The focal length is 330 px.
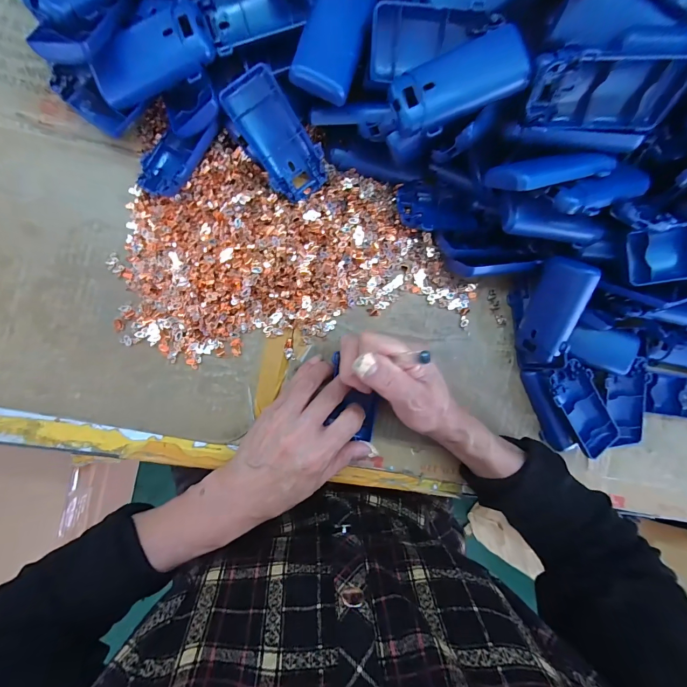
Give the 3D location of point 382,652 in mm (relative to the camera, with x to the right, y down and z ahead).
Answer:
(23, 181, 195)

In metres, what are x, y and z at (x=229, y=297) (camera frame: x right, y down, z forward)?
(-0.098, -0.040, 0.287)

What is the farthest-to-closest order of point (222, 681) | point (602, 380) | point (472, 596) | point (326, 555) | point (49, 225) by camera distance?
point (602, 380) > point (49, 225) > point (326, 555) > point (472, 596) > point (222, 681)

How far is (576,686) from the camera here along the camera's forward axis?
0.602ft

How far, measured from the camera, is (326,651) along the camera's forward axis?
19.8 centimetres

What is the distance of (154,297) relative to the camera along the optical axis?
0.951 feet

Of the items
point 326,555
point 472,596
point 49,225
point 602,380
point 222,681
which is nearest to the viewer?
point 222,681

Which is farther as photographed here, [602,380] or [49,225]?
[602,380]

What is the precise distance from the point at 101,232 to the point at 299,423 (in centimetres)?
23.7

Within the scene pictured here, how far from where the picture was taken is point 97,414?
0.939 ft

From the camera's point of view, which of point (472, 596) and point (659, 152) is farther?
point (659, 152)

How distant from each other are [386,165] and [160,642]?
39.2cm

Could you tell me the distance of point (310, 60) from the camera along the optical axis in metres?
0.239

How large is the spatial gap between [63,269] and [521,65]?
385mm

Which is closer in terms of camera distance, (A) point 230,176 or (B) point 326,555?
(B) point 326,555

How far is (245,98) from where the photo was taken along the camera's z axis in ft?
0.861

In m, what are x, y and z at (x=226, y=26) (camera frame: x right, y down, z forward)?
(-0.091, -0.247, 0.260)

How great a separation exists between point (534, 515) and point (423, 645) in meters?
0.152

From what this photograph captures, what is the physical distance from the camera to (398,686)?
0.181m

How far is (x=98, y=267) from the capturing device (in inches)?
11.29

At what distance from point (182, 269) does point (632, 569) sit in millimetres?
423

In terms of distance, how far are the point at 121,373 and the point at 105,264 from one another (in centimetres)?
9.5

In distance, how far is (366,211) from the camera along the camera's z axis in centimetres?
31.3
